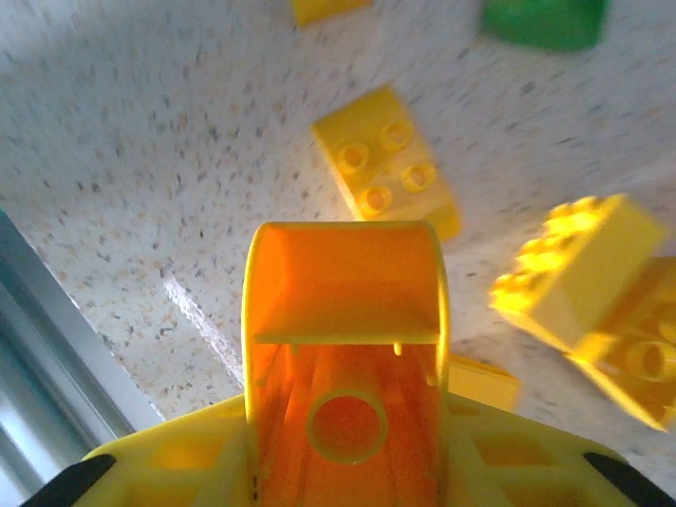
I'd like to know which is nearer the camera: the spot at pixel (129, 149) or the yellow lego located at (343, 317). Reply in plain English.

The yellow lego located at (343, 317).

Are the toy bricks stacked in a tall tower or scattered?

They are scattered across the speckled surface.

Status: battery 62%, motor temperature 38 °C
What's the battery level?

62%

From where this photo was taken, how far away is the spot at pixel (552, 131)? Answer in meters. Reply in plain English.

The camera is 0.156 m from the spot at pixel (552, 131).

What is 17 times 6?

It's 102.

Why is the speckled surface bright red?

It isn't red; it's a pale greyish white.

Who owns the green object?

I can't tell from the photo who owns it.

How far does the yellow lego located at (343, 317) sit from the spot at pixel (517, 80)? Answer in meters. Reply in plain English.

About 0.132 m apart.

